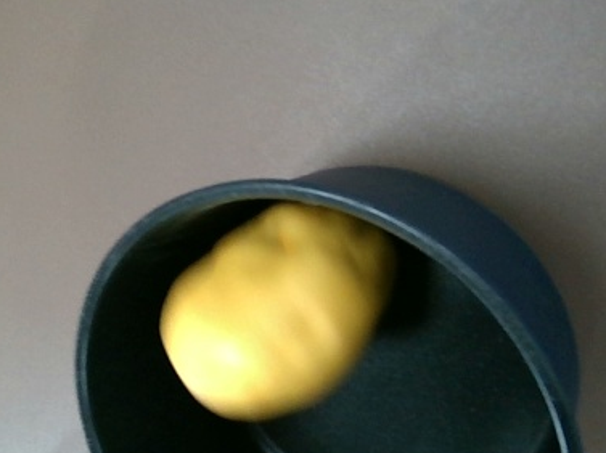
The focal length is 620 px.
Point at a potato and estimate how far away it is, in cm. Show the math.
Position in the image: (269, 322)
Opposite edges: (222, 238), (344, 377)
Apparent size = sqrt((344 - 222)^2 + (377 - 238)^2) = 185 px
Real size: about 6.1 cm
Distance from the camera = focal length * real size / apparent size = 620 * 6.1 / 185 = 20.4 cm
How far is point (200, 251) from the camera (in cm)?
22.4
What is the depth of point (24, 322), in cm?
36.4
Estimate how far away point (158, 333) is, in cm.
24.1
